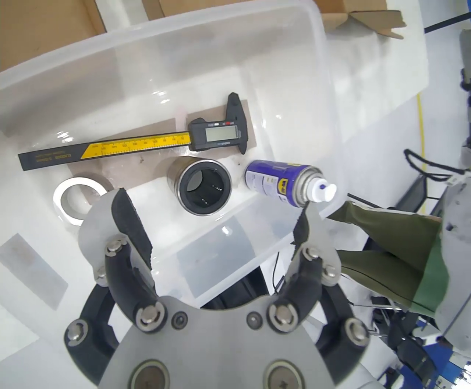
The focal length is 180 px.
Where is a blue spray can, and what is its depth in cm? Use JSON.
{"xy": [295, 184], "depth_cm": 16.5}
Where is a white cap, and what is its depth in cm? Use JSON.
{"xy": [321, 191], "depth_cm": 15.5}
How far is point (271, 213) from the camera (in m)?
0.230
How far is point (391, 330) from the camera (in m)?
1.527
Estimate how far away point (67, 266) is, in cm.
18.6
